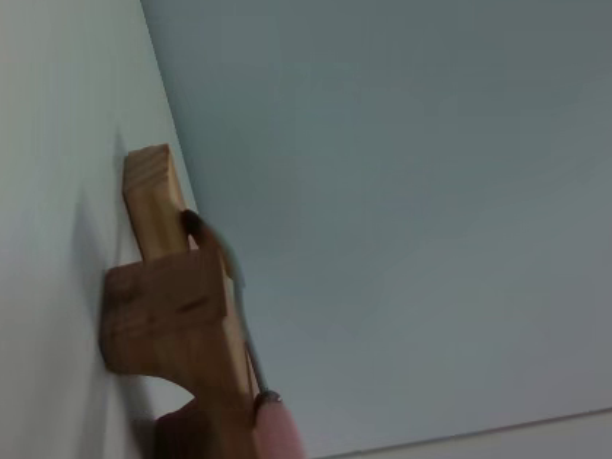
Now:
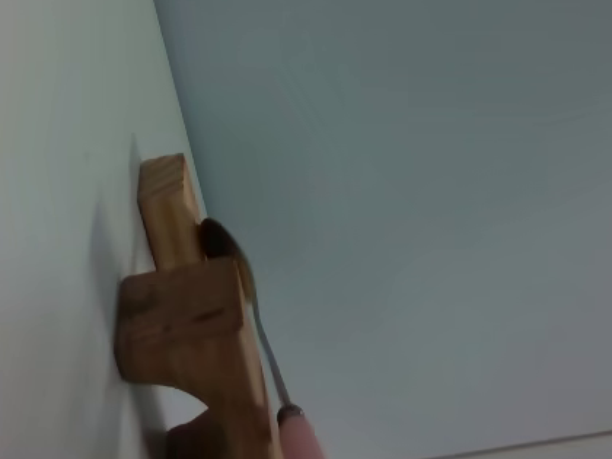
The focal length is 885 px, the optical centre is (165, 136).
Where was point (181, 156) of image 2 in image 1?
[166, 147]
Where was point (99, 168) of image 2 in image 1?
[82, 161]
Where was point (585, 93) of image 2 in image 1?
[569, 77]
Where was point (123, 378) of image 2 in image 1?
[108, 369]
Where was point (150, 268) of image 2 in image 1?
[136, 259]
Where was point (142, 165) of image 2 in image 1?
[126, 157]
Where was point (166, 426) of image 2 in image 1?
[155, 415]
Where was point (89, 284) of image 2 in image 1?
[72, 277]
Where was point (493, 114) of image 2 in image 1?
[478, 99]
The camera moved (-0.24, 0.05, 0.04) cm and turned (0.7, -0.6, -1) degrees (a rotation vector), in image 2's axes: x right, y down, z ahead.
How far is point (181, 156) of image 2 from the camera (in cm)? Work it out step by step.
Match in image 1: (166, 147)
Lens distortion: small
With the camera's turn undone = (166, 147) rotated by (-0.7, 0.6, 1) degrees = (175, 158)
Disparity in x = 175 − 181 = -6 px, too small to triangulate
Depth by eye ≈ 29.8 cm
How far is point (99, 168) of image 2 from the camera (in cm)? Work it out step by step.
Match in image 1: (82, 161)
Lens distortion: small
With the camera's turn undone = (82, 161) rotated by (-0.7, 0.6, 1) degrees = (91, 170)
Disparity in x = 91 − 99 = -8 px, too small to triangulate
Depth by eye ≈ 23.0 cm
